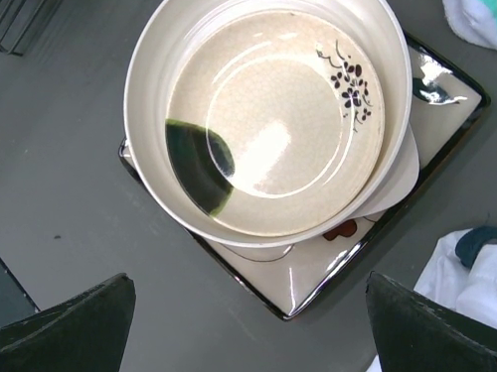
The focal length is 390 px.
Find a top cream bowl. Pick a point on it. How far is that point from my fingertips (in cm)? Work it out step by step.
Where the fingertips would meet: at (249, 283), depth ≈ 14.9 cm
Top cream bowl: at (190, 14), depth ≈ 27.7 cm
Forward = object depth - fingertip depth = 27.7 - 14.9 = 12.8 cm
Right of the fingertips ≈ -4.6 cm
Down from the fingertips ≈ -17.5 cm
Total distance = sqrt(forward^2 + right^2 + down^2) = sqrt(12.8^2 + (-4.6)^2 + (-17.5)^2) = 22.2 cm
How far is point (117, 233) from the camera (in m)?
0.356
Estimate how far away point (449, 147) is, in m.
0.258
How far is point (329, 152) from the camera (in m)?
0.263
